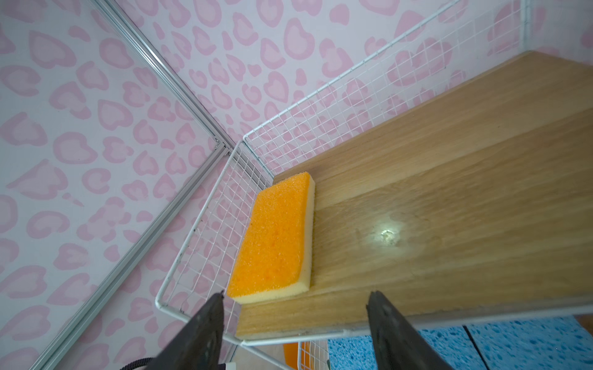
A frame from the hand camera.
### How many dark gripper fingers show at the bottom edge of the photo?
Two

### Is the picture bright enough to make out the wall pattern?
Yes, it's bright enough.

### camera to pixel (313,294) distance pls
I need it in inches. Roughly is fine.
6 inches

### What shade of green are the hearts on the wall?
They're pink, not green.

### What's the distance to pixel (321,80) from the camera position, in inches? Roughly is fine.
19 inches

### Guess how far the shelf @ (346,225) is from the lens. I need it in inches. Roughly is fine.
7 inches

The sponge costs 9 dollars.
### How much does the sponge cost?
9 dollars

